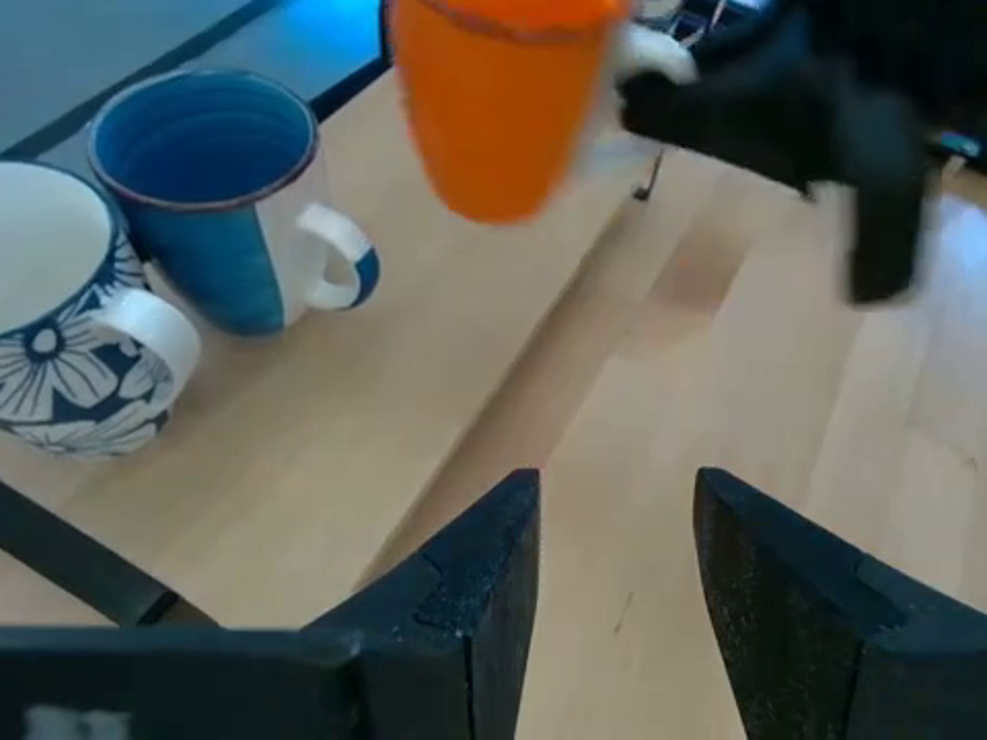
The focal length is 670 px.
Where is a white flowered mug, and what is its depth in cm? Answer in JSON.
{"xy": [38, 340], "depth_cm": 21.4}
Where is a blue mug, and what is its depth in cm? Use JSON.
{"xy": [202, 134], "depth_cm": 29.9}
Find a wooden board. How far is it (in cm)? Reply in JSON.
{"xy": [251, 510], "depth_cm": 29.3}
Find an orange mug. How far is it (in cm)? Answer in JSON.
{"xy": [508, 62], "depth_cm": 21.7}
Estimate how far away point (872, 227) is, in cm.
17.8
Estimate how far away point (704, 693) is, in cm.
32.2
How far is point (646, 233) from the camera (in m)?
0.488
